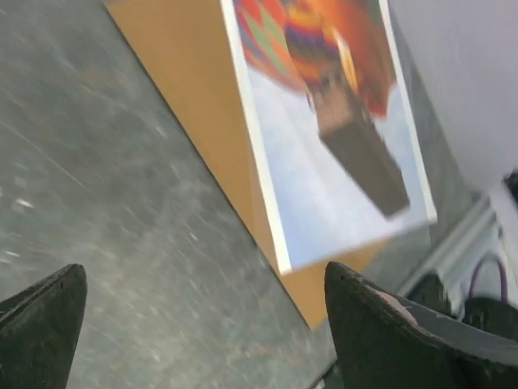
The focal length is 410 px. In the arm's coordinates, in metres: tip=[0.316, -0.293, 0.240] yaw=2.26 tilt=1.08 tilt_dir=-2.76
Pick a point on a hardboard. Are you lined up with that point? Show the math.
Hardboard: pixel (170, 23)
Going straight down, the gripper lands at: (76, 270)
Gap right in the picture ≈ 0.082 m
Gap up in the picture ≈ 0.244 m
Picture right, in the arm's axes = (cos(yaw), sin(yaw)) = (cos(2.26), sin(2.26)) = (-0.636, 0.772)
Picture up, in the arm's axes = (-sin(yaw), cos(yaw)) = (-0.772, -0.636)
Move = gap right × picture right + gap up × picture up = 0.082 × (-0.636, 0.772) + 0.244 × (-0.772, -0.636) = (-0.241, -0.092) m
Target = tip + move = (0.316, -0.293) + (-0.241, -0.092) = (0.075, -0.385) m
Length of the move = √((-0.241)² + (-0.092)²) = 0.258 m
Lined up (within 0.02 m)? 0.258 ≥ 0.02, so no
